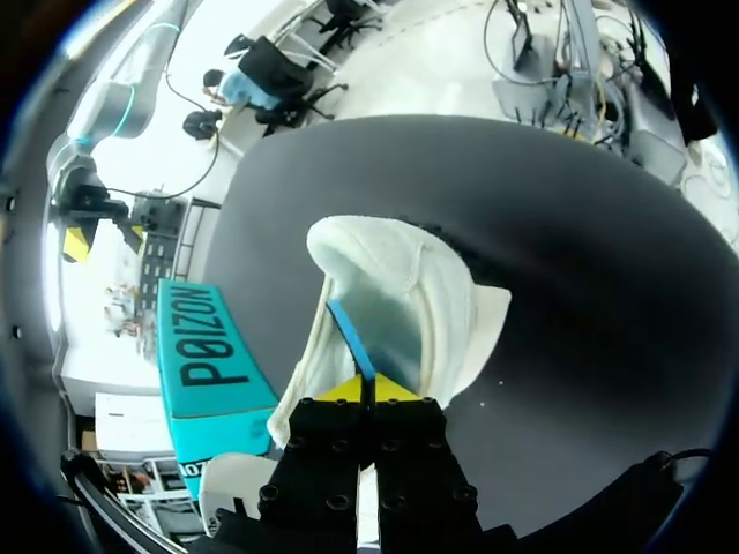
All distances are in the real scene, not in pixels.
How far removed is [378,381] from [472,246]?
4.67 inches

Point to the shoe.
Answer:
(434, 287)

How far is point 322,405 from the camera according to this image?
0.283 feet

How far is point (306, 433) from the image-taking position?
0.237ft

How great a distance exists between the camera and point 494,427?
135 mm

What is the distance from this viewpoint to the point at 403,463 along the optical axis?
0.200ft

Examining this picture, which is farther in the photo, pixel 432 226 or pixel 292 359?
pixel 292 359

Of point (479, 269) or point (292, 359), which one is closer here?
point (479, 269)

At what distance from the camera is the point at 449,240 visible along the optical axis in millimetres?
179

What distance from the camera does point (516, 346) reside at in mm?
138

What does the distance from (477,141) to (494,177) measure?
4.2 cm

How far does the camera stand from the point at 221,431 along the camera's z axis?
22.7cm

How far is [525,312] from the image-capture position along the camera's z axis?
0.137 m

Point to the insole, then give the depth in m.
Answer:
(349, 332), 0.122 m

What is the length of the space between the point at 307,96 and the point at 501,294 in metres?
2.431

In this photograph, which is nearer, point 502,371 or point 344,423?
point 344,423

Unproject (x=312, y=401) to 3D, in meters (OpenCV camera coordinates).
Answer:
(-0.024, 0.047, 0.088)

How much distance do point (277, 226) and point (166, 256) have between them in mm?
2463

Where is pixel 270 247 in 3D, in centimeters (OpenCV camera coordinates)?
(-15.7, -5.7, 35.5)
